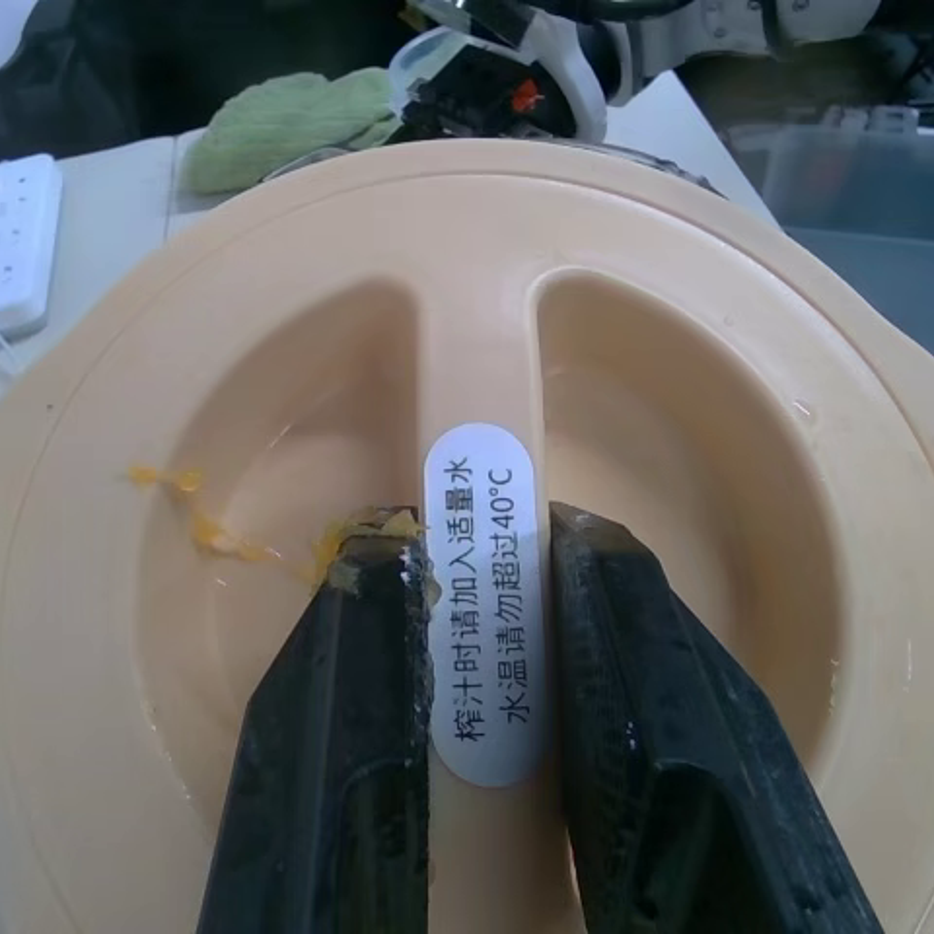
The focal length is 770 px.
Turning the picture 90 degrees clockwise into portrait, which half would hold the round cream plastic lid, the top or bottom?
bottom

Would pulling the round cream plastic lid to the left bring it closer to the centre of the photo?
yes

